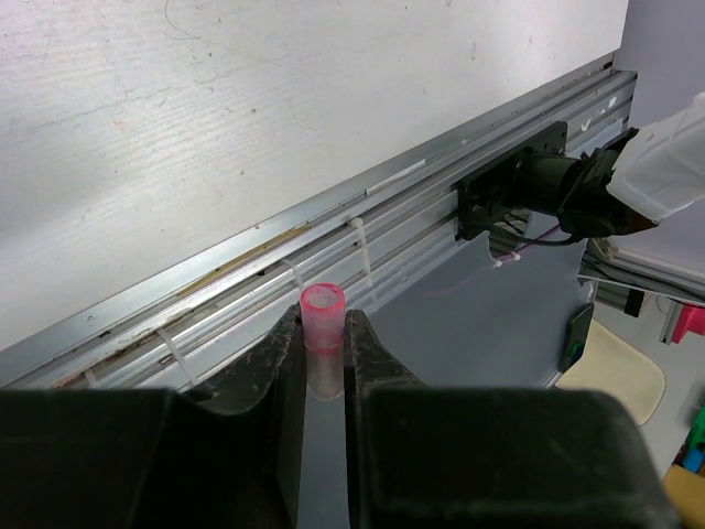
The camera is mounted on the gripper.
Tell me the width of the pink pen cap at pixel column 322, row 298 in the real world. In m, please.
0.012 m

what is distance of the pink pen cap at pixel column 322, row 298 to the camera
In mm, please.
123 mm

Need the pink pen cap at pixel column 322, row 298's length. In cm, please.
2.0 cm

